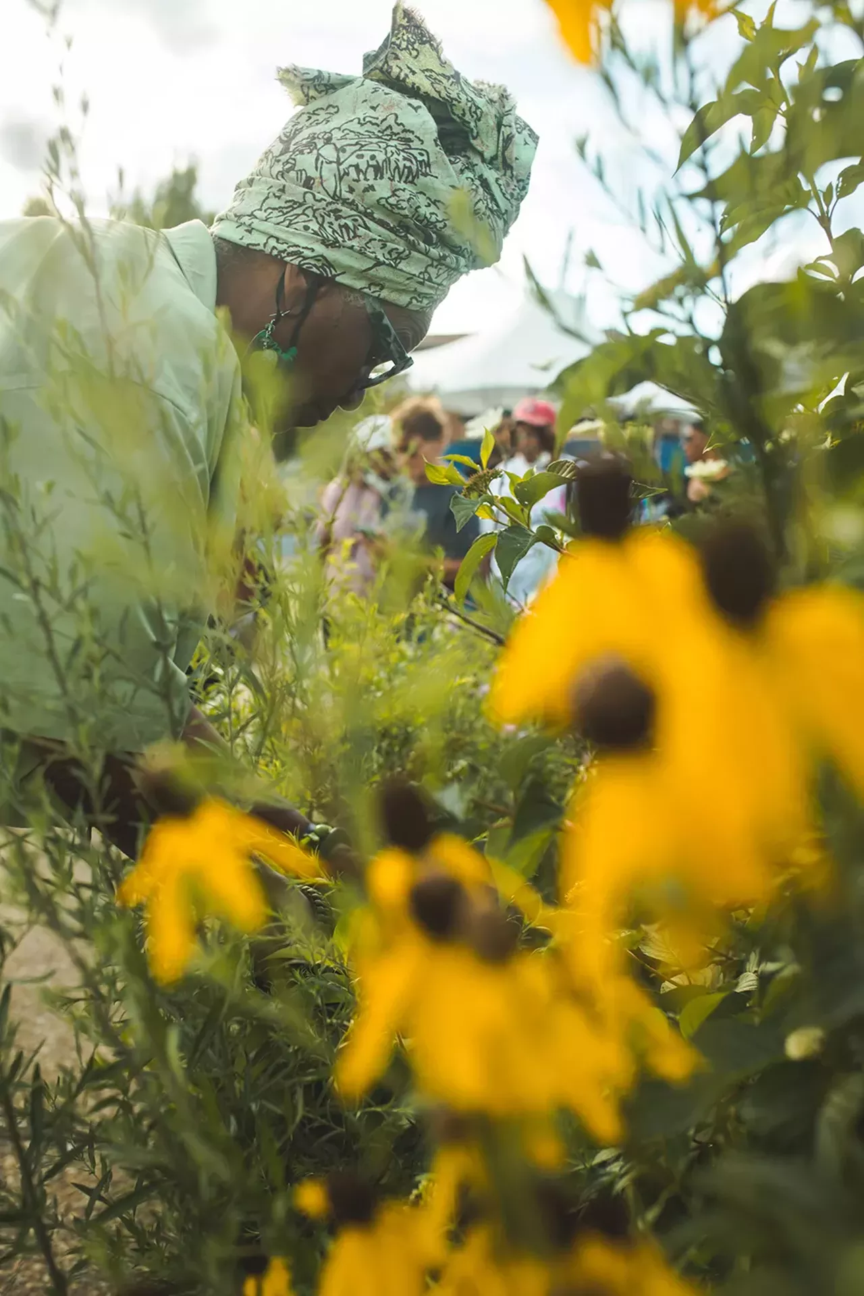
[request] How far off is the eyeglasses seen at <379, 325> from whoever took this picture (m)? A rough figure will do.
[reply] 1.2 meters, roughly.
